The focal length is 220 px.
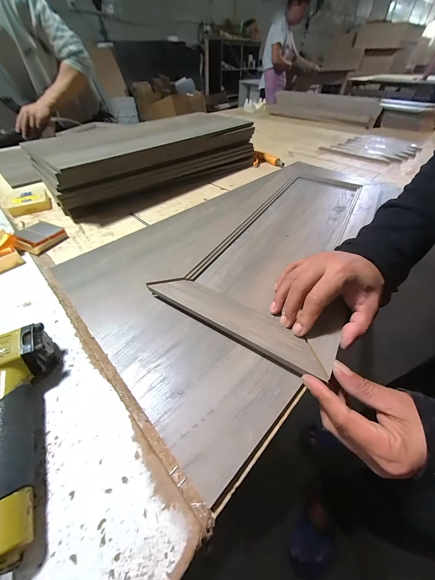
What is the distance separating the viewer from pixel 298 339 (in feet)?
0.766

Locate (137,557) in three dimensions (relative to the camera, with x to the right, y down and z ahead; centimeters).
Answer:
(-5.4, 18.1, 14.7)

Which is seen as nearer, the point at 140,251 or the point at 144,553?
the point at 144,553

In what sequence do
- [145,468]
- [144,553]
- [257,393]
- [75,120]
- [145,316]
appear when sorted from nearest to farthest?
[144,553] → [145,468] → [257,393] → [145,316] → [75,120]

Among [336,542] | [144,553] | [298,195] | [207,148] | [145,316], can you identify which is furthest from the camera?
[336,542]

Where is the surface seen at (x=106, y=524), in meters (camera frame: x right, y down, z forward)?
(-0.080, 0.169, 0.157)

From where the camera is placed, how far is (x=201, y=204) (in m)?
0.487

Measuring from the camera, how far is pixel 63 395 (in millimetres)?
215

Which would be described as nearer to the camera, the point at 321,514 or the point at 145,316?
the point at 145,316

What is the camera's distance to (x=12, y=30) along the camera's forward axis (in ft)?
2.375

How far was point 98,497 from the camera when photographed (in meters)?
0.166

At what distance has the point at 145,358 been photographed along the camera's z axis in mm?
239

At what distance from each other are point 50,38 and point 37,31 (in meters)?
0.043

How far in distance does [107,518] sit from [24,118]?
1.208 metres

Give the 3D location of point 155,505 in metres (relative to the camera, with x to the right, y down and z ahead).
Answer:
(-0.047, 0.162, 0.163)

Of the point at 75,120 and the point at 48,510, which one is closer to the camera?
the point at 48,510

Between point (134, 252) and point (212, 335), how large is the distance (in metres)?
0.207

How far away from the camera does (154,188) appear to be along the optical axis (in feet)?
1.684

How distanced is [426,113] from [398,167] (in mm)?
570

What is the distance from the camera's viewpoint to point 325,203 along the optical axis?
47.0 centimetres

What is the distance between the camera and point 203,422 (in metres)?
0.197

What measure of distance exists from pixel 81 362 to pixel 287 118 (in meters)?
1.454
